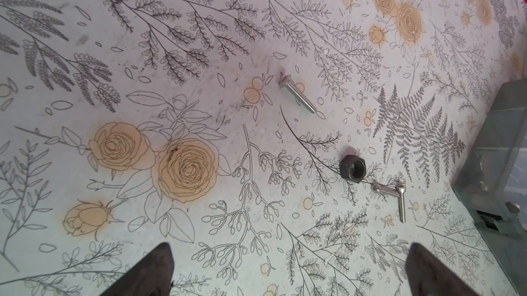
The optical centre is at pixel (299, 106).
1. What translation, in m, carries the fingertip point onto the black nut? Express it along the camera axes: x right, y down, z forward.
0.050, -0.011, 0.107
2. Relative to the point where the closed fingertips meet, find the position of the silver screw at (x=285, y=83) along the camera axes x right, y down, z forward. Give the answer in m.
-0.006, -0.074, 0.090
